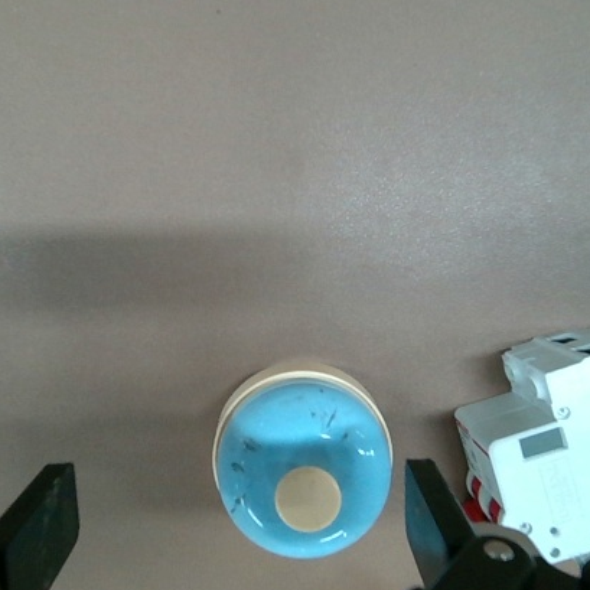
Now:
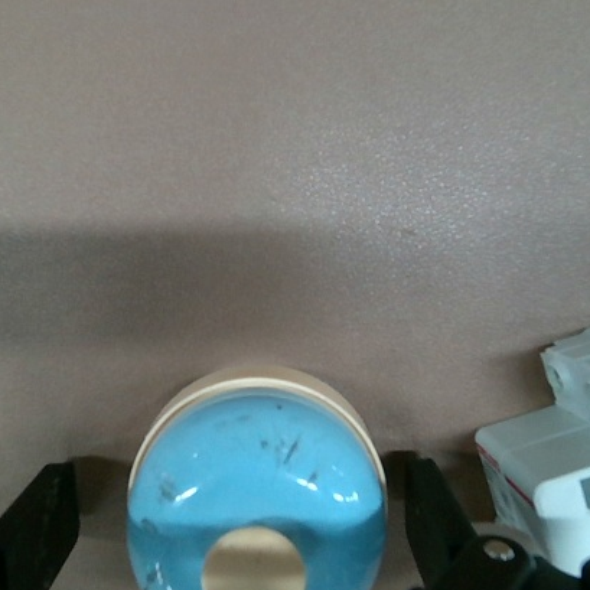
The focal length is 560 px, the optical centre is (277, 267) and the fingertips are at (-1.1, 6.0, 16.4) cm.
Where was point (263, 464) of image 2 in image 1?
[313, 427]
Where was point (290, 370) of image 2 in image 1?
[327, 366]
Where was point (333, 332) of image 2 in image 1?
[355, 338]
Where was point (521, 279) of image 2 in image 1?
[488, 302]
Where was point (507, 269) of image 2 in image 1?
[478, 295]
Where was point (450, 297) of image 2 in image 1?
[437, 314]
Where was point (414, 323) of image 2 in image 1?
[412, 333]
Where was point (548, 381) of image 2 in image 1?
[506, 375]
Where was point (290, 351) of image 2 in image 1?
[324, 352]
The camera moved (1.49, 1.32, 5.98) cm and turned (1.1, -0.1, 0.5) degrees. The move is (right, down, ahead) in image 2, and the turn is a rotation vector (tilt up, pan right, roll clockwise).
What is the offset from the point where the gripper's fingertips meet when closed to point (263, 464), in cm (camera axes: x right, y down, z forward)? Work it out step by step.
In image 1: (313, 427)
Lens distortion: small
With the camera's turn undone = (313, 427) rotated by (-1.1, 0.1, -0.5) degrees = (316, 438)
Parallax in x = 316 - 263 = 53 px
Pixels from centre = 316 - 277 = 39 px
Depth = (focal length · move right - pixels from centre · move ahead) / parallax = (560 · 1.49 - 39 · 5.98) / 53 = (834.4 - 233.22) / 53 = 601.18 / 53 = 11.3 cm
Right of the camera = (x - centre x) · depth / focal length = (263 - 277) · 11.3 / 560 = -0.3 cm
Down from the camera = (y - centre y) · depth / focal length = (464 - 267) · 11.3 / 560 = 4.0 cm
From the fingertips = (right, down, depth) - fingertips = (-0.3, 4.0, 11.3) - (-1.1, 6.0, 16.4) = (0.8, -2.0, -5.1) cm
Between the fingers? no
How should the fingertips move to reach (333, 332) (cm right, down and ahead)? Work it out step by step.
In image 1: (355, 338)
Lens distortion: small
With the camera's turn undone = (355, 338) rotated by (-1.1, 0.1, -0.5) degrees = (357, 348)
Parallax in x = 357 - 333 = 24 px
Pixels from centre = 357 - 277 = 80 px
Depth = (focal length · move right - pixels from centre · move ahead) / parallax = (560 · 1.49 - 80 · 5.98) / 24 = (834.4 - 478.4) / 24 = 356 / 24 = 14.8 cm
Right of the camera = (x - centre x) · depth / focal length = (333 - 277) · 14.8 / 560 = 1.5 cm
Down from the camera = (y - centre y) · depth / focal length = (332 - 267) · 14.8 / 560 = 1.7 cm
From the fingertips = (right, down, depth) - fingertips = (1.5, 1.7, 14.8) - (-1.1, 6.0, 16.4) = (2.6, -4.3, -1.6) cm
Between the fingers? no
